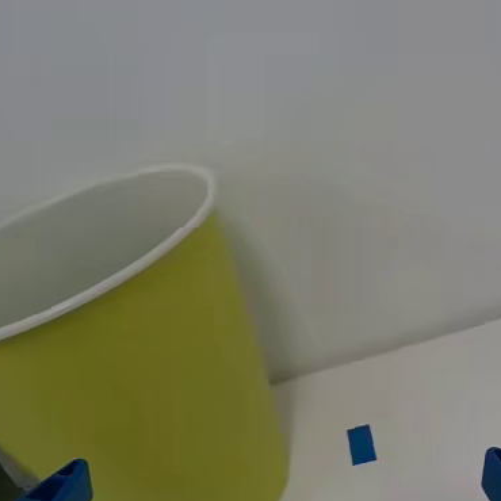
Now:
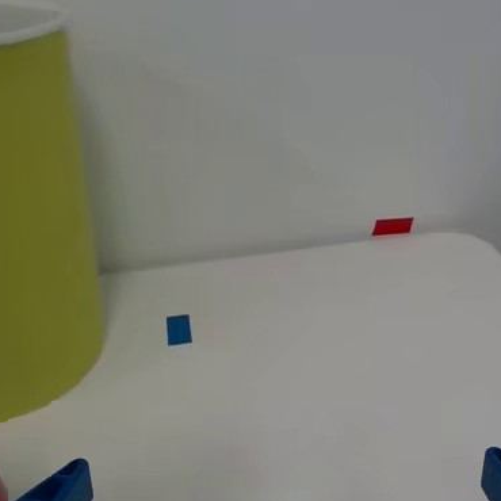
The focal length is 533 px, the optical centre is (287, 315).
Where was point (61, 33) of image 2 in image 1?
[213, 214]
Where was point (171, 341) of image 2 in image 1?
[355, 461]
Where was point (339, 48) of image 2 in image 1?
[493, 115]
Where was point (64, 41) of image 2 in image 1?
[217, 219]
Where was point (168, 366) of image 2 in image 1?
[356, 491]
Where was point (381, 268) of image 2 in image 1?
out of view
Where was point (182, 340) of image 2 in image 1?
[365, 458]
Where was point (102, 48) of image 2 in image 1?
[249, 181]
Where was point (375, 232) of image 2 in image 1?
out of view
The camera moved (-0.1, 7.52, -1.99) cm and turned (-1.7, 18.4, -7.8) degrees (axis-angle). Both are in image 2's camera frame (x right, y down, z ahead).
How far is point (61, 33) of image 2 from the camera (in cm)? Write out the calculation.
Match in image 1: (213, 214)
Lens distortion: small
With the camera's turn undone = (213, 214) rotated by (1.7, -18.4, 7.8) degrees = (41, 164)
Shift in y = 164 - 33 = 131 px
Pixels from centre = 164 - 315 = -151 px
Depth = (focal length * move down - pixels from centre * move ahead) / shift = (533 * 7.52 - (-151) * (-1.99)) / 131 = (4008.16 - 300.49) / 131 = 3707.67 / 131 = 28.3 cm
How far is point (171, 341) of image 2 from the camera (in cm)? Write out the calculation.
Match in image 1: (355, 461)
Lens distortion: small
With the camera's turn undone = (355, 461) rotated by (1.7, -18.4, 7.8) degrees = (163, 442)
Shift in y = 442 - 341 = 101 px
Pixels from centre = 442 - 315 = 127 px
Depth = (focal length * move down - pixels from centre * move ahead) / shift = (533 * 7.52 - 127 * (-1.99)) / 101 = (4008.16 - (-252.73)) / 101 = 4260.89 / 101 = 42.2 cm
